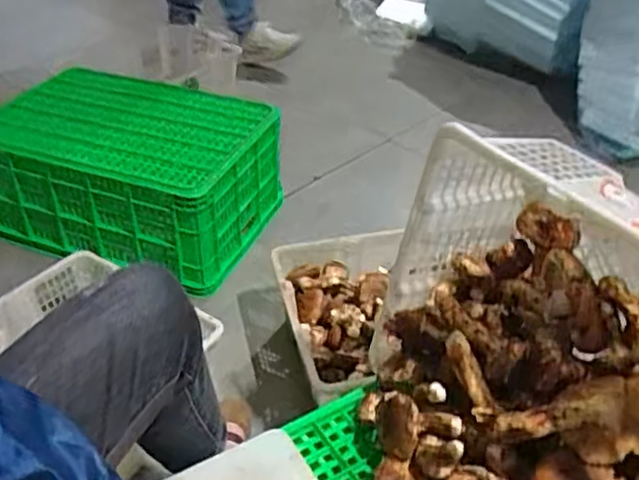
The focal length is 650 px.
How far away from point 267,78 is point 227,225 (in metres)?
0.953

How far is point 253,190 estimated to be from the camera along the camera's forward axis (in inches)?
56.93

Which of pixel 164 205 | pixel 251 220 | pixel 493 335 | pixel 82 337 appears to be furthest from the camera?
pixel 251 220

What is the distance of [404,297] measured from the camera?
79.2cm

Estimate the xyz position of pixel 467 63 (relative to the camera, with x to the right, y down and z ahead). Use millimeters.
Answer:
(501, -597, 2213)

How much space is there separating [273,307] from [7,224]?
26.86 inches

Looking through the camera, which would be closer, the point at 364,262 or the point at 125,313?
the point at 125,313

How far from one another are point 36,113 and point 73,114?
0.085m

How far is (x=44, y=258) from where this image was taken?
1519mm

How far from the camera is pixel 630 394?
22.94 inches

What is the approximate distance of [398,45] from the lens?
7.787 ft

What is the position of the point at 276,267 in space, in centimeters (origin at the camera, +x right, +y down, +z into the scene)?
(-8.0, 5.1, 119.7)

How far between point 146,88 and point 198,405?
1.100 metres

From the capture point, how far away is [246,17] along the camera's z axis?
2.233 m

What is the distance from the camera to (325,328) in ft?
3.736

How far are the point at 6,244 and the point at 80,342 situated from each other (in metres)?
1.129

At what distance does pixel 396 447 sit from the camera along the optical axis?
706mm

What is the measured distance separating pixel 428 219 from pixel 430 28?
1629 millimetres

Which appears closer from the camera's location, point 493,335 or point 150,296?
point 150,296

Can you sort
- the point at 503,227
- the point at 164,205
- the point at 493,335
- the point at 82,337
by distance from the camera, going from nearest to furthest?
1. the point at 82,337
2. the point at 493,335
3. the point at 503,227
4. the point at 164,205

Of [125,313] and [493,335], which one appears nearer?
[125,313]

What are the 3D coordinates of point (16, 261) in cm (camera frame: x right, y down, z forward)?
(-74.2, 5.2, 155.8)

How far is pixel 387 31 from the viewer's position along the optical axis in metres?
2.403
